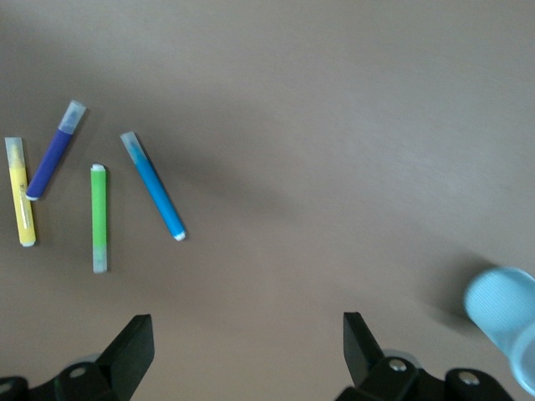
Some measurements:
side shift to align with the blue cup at [505, 321] - right 9.3 in
Cam view up-or-down from the gripper axis for the blue cup at [505, 321] - down
lateral correction for the blue marker at [153, 185] - left 4.6 in
